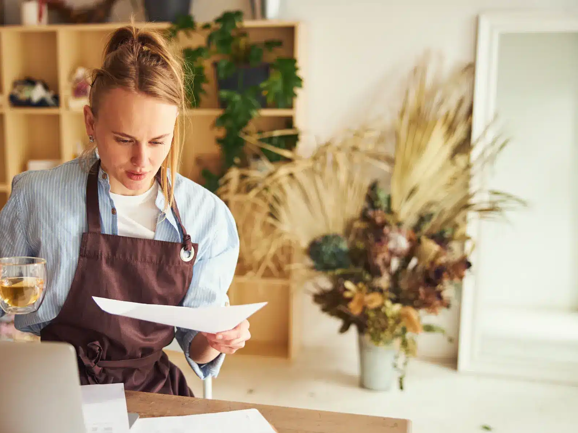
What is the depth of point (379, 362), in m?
3.11
